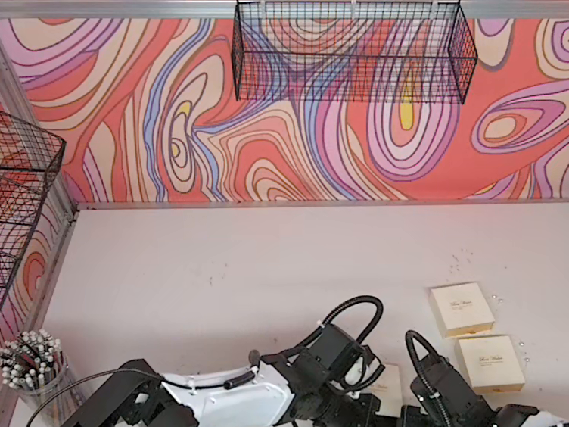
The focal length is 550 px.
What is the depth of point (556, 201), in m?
1.265
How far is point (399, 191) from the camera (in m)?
1.244
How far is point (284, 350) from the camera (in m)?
0.733
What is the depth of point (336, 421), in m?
0.760
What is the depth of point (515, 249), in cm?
114.6
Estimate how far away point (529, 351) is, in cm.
99.5
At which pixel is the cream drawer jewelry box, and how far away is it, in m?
(462, 308), 1.016 m
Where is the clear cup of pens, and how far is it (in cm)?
(35, 364), 77.5 cm
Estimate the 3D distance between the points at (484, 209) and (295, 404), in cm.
77.3
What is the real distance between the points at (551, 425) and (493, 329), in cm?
41.7
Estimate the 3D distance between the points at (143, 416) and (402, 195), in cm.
86.8
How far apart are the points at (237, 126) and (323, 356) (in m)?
0.573
